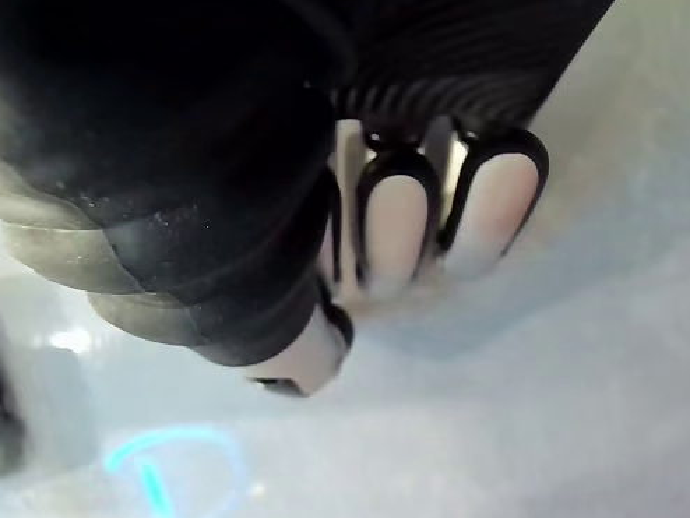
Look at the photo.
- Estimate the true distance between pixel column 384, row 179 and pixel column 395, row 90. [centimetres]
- 2.1 centimetres.
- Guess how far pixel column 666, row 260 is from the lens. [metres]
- 0.133 metres.
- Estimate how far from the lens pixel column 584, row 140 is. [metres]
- 0.139 metres.
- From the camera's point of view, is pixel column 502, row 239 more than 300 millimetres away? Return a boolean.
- False
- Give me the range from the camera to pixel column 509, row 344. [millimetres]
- 142 millimetres.
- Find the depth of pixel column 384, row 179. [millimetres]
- 93 millimetres.
